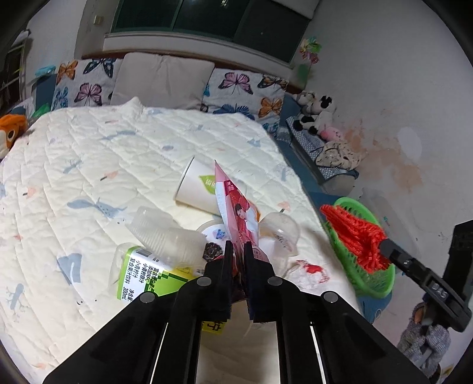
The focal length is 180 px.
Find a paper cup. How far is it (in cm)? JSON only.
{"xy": [196, 188], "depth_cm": 21.5}
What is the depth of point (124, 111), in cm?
38.1
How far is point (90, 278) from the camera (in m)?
0.144
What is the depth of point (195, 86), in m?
0.914
